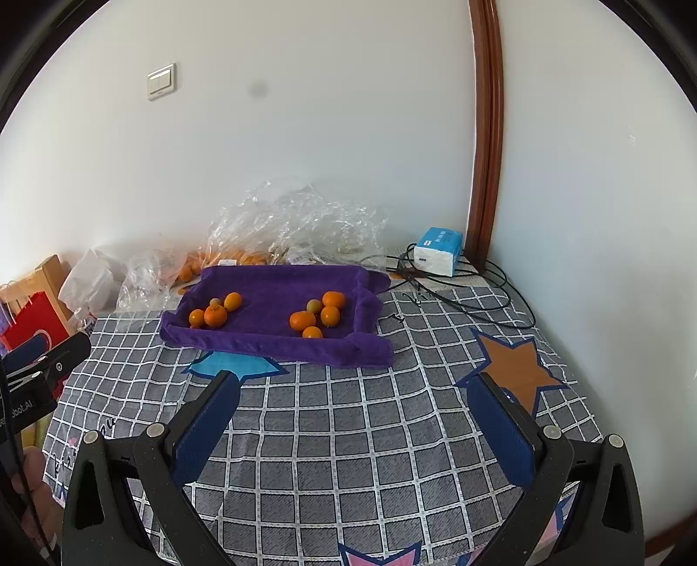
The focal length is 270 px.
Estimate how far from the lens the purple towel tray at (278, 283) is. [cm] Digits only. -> 53.2
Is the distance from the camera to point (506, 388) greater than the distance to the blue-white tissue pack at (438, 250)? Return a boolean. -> false
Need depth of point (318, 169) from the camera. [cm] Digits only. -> 57.2
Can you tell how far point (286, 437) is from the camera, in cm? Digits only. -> 27.5
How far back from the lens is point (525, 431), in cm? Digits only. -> 6.3
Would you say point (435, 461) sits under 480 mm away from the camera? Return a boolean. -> true
